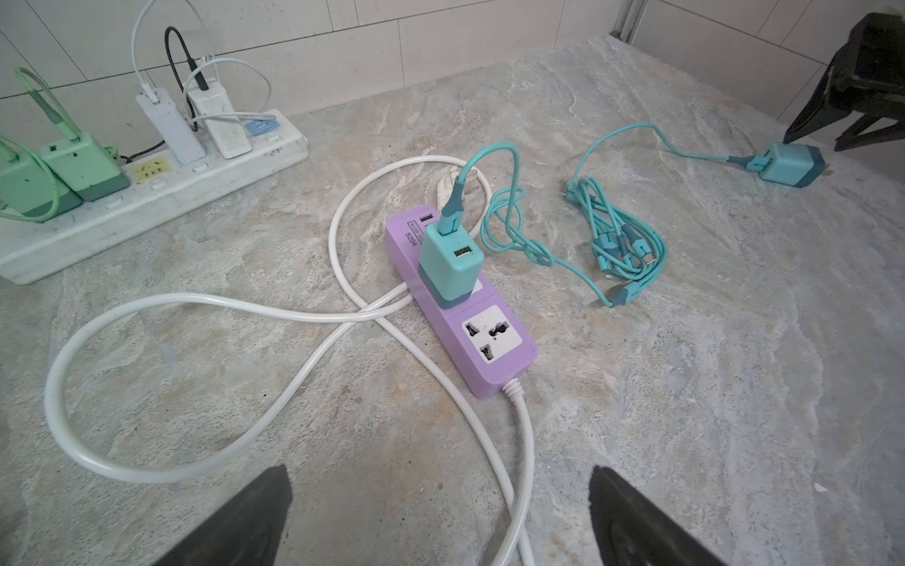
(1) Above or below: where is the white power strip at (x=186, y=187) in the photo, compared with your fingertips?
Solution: In the photo, the white power strip at (x=186, y=187) is above the fingertips.
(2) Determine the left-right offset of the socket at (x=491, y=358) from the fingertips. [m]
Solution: The left/right displacement of the socket at (x=491, y=358) relative to the tool tip is 0.040 meters to the right.
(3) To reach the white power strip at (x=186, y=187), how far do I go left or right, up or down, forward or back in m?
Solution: The move that takes the tool tip to the white power strip at (x=186, y=187), in its own frame, is 0.260 meters to the left, 0.039 meters up and 0.291 meters forward.
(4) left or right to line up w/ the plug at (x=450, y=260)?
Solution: The plug at (x=450, y=260) is positioned to the gripper's right.
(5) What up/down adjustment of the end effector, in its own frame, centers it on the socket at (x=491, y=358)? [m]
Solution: The up/down offset of the socket at (x=491, y=358) from the tool axis, in the gripper frame, is 0.045 meters down.
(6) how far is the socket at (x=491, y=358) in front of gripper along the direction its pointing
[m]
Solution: Depth-wise, along the approach, the socket at (x=491, y=358) lies in front of the fingers by 0.118 meters.
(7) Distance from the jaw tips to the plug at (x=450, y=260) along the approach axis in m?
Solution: The fingertips would come level with the plug at (x=450, y=260) after a forward move of 0.126 meters.
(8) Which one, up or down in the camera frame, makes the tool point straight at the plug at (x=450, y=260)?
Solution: In the gripper's camera frame, the direction toward the plug at (x=450, y=260) is up.
